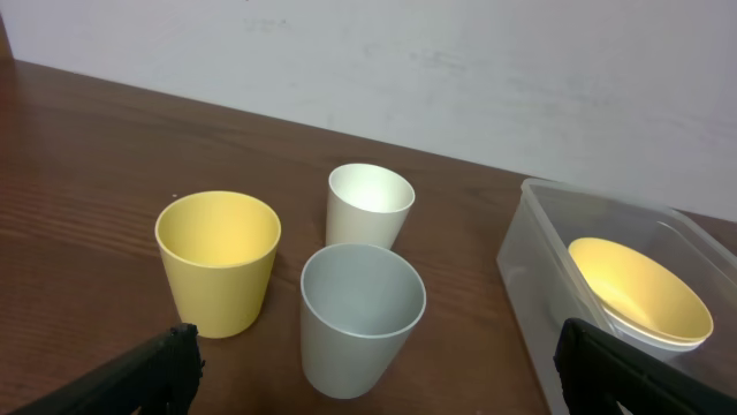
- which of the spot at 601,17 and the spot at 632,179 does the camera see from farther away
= spot at 632,179
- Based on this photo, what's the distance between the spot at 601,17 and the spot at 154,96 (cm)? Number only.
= 63.7
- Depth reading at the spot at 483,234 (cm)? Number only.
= 45.2
